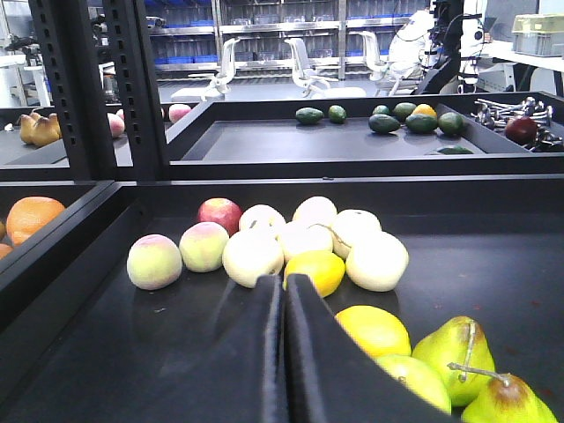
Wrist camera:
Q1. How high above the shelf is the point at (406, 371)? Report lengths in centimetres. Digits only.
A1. 7.0

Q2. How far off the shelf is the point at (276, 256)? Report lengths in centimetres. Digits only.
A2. 4.5

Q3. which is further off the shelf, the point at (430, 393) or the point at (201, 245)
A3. point at (430, 393)

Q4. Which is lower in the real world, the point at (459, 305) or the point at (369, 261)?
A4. point at (459, 305)

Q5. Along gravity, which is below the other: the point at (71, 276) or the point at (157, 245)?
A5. point at (71, 276)

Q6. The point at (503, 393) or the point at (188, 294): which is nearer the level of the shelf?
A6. point at (188, 294)

